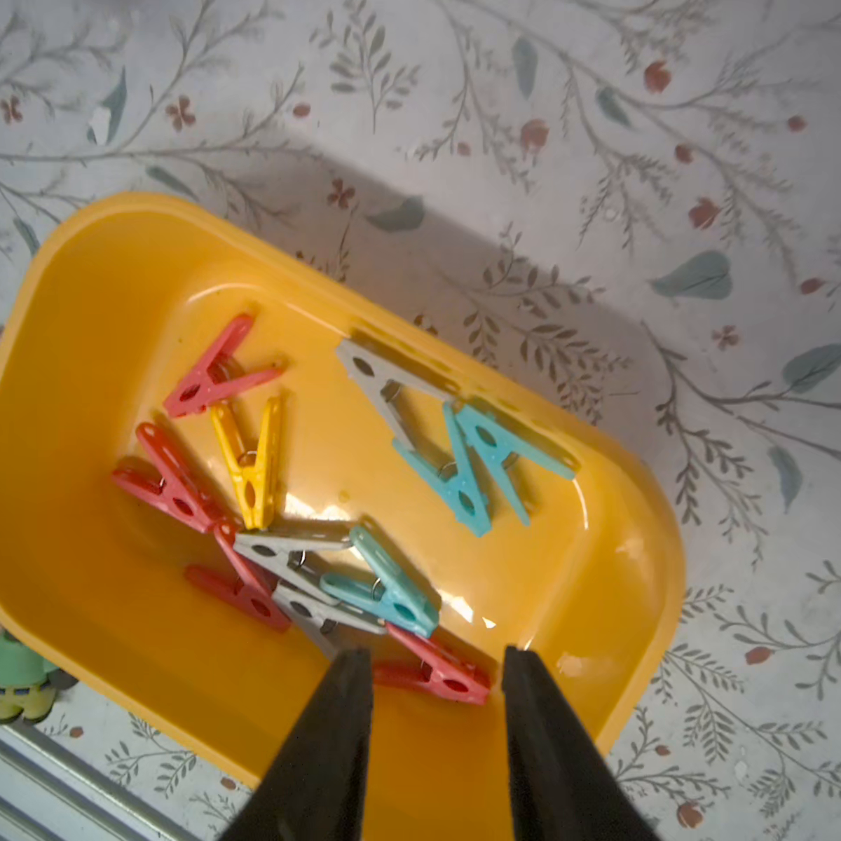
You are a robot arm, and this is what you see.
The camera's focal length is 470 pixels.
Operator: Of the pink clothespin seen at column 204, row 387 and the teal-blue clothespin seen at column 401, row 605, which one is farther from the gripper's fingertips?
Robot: pink clothespin
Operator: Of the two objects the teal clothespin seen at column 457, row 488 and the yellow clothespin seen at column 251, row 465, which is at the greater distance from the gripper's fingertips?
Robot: yellow clothespin
